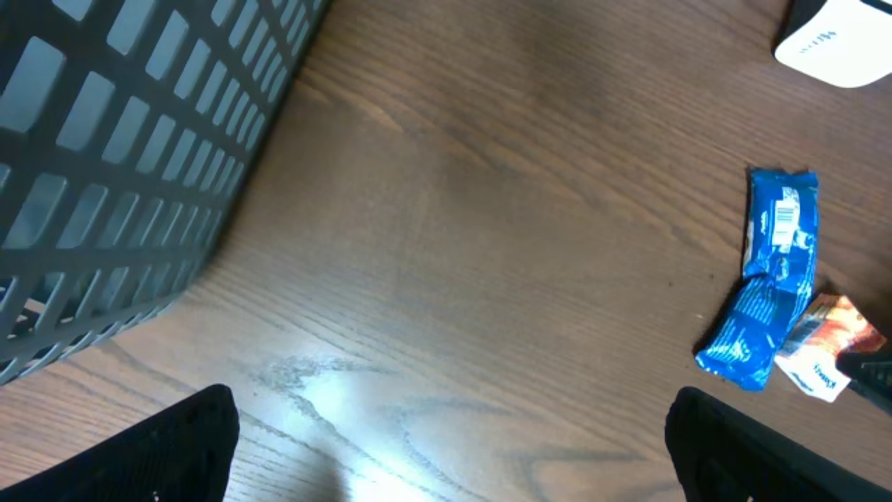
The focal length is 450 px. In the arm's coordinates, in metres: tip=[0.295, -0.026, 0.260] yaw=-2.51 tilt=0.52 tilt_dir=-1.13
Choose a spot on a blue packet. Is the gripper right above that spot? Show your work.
Blue packet: at (772, 297)
Going straight down, the gripper lands at: (410, 310)
Offset right in the picture ≈ 0.294 m
Offset up in the picture ≈ 0.013 m
Picture right, in the arm's axes = (cos(yaw), sin(yaw)) = (cos(-2.51), sin(-2.51)) = (-0.807, -0.590)
Picture up, in the arm's axes = (-sin(yaw), cos(yaw)) = (0.590, -0.807)
Move = offset right × picture right + offset up × picture up = 0.294 × (-0.807, -0.590) + 0.013 × (0.590, -0.807) = (-0.230, -0.184) m
Goal = tip + move = (0.295, -0.026) + (-0.230, -0.184) = (0.065, -0.210) m
Length of the move = √((-0.230)² + (-0.184)²) = 0.295 m
Lined up (within 0.02 m)? 0.295 ≥ 0.02, so no
